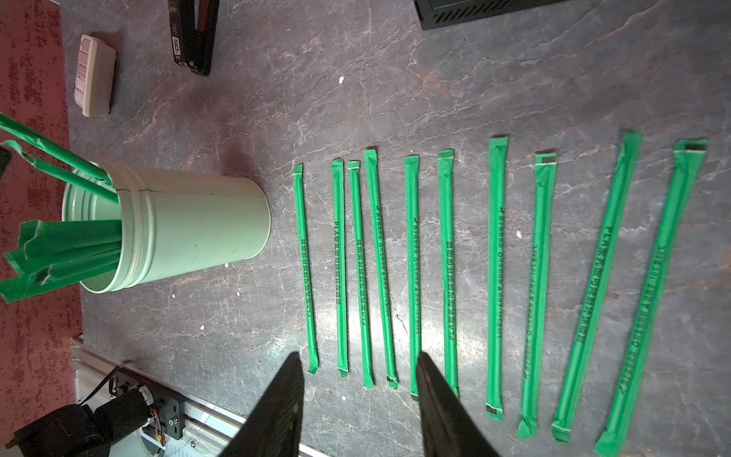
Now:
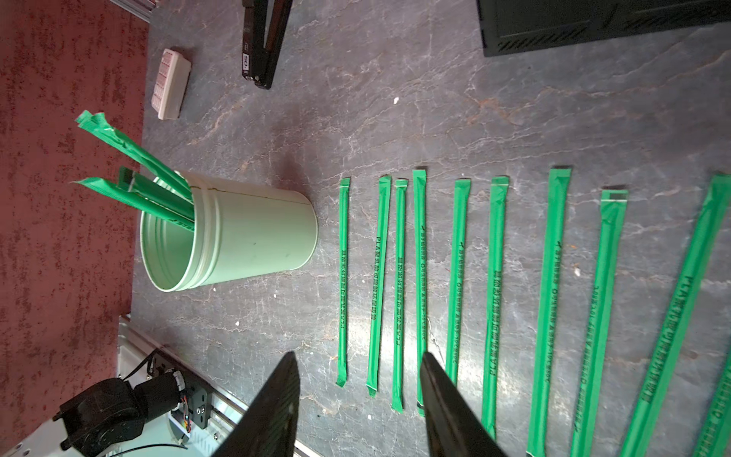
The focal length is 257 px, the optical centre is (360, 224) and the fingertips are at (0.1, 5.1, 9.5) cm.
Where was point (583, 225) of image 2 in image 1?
[521, 190]
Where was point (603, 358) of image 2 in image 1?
[544, 309]
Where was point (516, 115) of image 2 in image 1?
[456, 88]
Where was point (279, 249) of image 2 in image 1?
[225, 245]
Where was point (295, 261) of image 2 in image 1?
[245, 254]
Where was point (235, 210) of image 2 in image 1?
[172, 211]
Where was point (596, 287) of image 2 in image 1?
[535, 246]
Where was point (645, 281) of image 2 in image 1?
[575, 235]
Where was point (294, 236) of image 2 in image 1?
[242, 230]
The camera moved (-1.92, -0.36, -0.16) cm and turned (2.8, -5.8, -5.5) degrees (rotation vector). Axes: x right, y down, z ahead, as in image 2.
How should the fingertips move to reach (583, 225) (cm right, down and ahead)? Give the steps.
Same point in image 1: (521, 190)
Lens distortion: small
Corrected for the turn = (521, 190) rotated by (-2.8, 5.8, 5.5) degrees = (561, 219)
Shift in x = 561 - 583 = -22 px
Pixels from centre = 561 - 360 = 201 px
Depth = (focal length * move right - pixels from centre * move ahead) / shift = (257 * (-1.92) - 201 * (-0.16)) / (-22) = (-493.44 - (-32.16)) / (-22) = -461.28 / (-22) = 21.0 cm
Right of the camera = (x - centre x) * depth / focal length = (583 - 360) * 21.0 / 257 = 18.2 cm
Down from the camera = (y - centre y) * depth / focal length = (225 - 224) * 21.0 / 257 = 0.1 cm
Offset = (right, down, depth) - fingertips = (18.2, 0.1, 21.0) - (0.1, 5.1, 9.5) = (18.1, -5.0, 11.5) cm
Between the fingers? no
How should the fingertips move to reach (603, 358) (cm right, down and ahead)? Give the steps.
Same point in image 1: (544, 309)
Lens distortion: small
Corrected for the turn = (544, 309) rotated by (-2.8, 5.8, 5.5) degrees = (580, 351)
Shift in x = 580 - 603 = -23 px
Pixels from centre = 580 - 360 = 220 px
Depth = (focal length * move right - pixels from centre * move ahead) / shift = (257 * (-1.92) - 220 * (-0.16)) / (-23) = (-493.44 - (-35.2)) / (-23) = -458.24 / (-23) = 19.9 cm
Right of the camera: about 18.9 cm
Down from the camera: about 9.7 cm
Offset = (right, down, depth) - fingertips = (18.9, 9.7, 19.9) - (0.1, 5.1, 9.5) = (18.8, 4.6, 10.4) cm
Between the fingers? no
